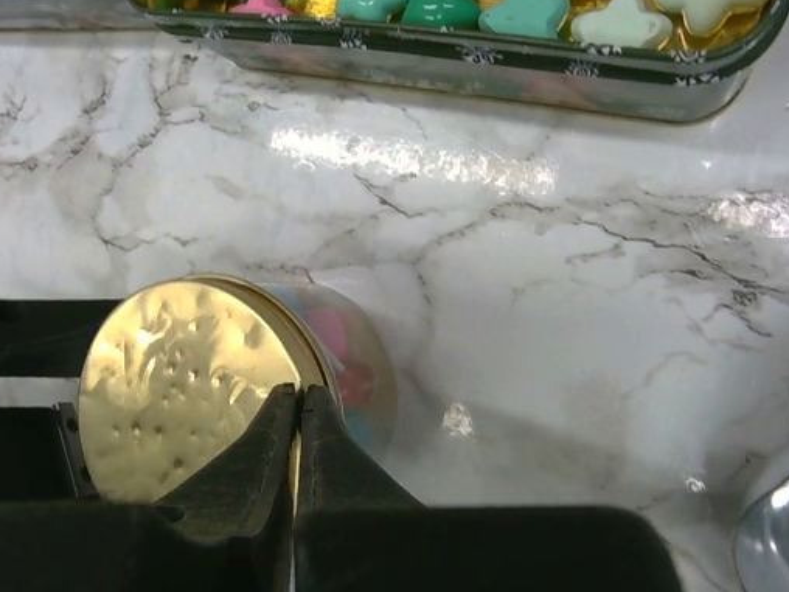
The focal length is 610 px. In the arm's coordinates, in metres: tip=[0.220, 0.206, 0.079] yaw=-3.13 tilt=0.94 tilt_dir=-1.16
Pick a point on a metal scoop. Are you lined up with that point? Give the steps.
Metal scoop: pixel (777, 543)
Where the gripper would land if lowered straight down: (396, 375)
Offset right in the picture ≈ 0.101 m
Offset up in the picture ≈ -0.029 m
Picture right, in the arm's axes = (cos(yaw), sin(yaw)) = (cos(-3.13), sin(-3.13)) = (-1.000, -0.012)
Picture up, in the arm's axes = (-sin(yaw), cos(yaw)) = (0.012, -1.000)
Move = offset right × picture right + offset up × picture up = 0.101 × (-1.000, -0.012) + (-0.029) × (0.012, -1.000) = (-0.101, 0.028) m
Goal = tip + move = (0.220, 0.206) + (-0.101, 0.028) = (0.119, 0.234) m
Distance to move = √((-0.101)² + 0.028²) = 0.105 m
Lined up (within 0.02 m)? 0.105 ≥ 0.02, so no
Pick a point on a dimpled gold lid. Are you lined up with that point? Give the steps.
Dimpled gold lid: pixel (184, 364)
Where the gripper would land if lowered straight down: (396, 375)
Offset right in the picture ≈ -0.037 m
Offset up in the picture ≈ 0.008 m
Picture right, in the arm's axes = (cos(yaw), sin(yaw)) = (cos(-3.13), sin(-3.13)) = (-1.000, -0.012)
Picture up, in the arm's axes = (-sin(yaw), cos(yaw)) = (0.012, -1.000)
Move = offset right × picture right + offset up × picture up = -0.037 × (-1.000, -0.012) + 0.008 × (0.012, -1.000) = (0.037, -0.008) m
Goal = tip + move = (0.220, 0.206) + (0.037, -0.008) = (0.257, 0.198) m
Distance to move = √(0.037² + (-0.008)²) = 0.038 m
Lined up (within 0.02 m)? 0.038 ≥ 0.02, so no
